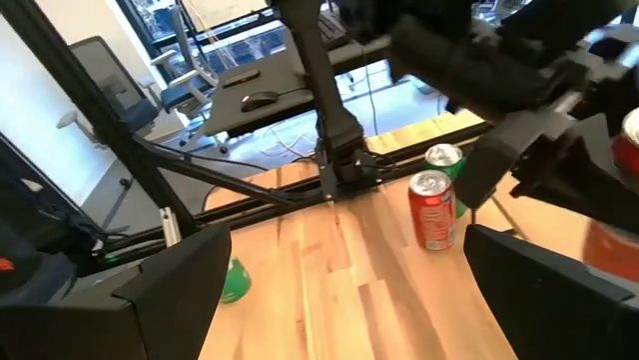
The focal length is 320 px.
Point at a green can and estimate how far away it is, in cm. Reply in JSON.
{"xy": [238, 280], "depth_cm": 53.0}
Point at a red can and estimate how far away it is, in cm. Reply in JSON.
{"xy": [431, 193], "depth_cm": 45.0}
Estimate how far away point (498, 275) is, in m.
0.089
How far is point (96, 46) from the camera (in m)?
2.577
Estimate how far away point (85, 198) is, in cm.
280.7
